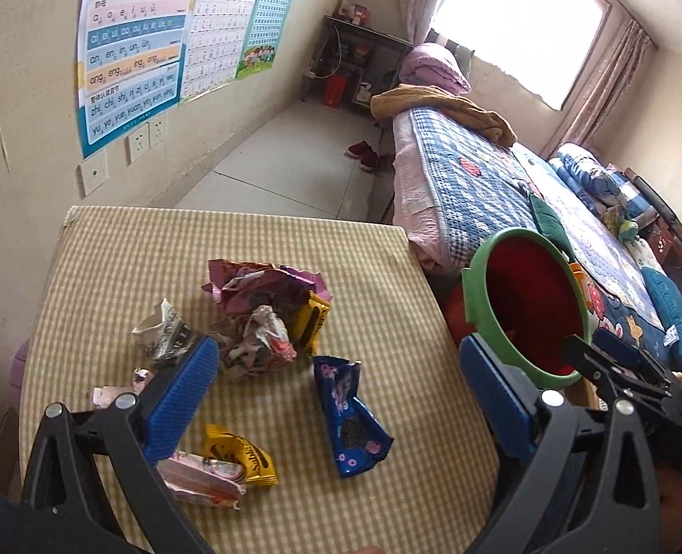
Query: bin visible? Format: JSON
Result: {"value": true}
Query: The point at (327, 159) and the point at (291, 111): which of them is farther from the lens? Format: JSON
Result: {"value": "point at (291, 111)"}
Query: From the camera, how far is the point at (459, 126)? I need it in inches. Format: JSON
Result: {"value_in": 46.4}
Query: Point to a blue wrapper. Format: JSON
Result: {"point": [349, 422]}
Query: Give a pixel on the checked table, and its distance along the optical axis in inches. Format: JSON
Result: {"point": [381, 298], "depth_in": 16.0}
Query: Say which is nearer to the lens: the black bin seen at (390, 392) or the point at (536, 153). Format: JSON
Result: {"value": null}
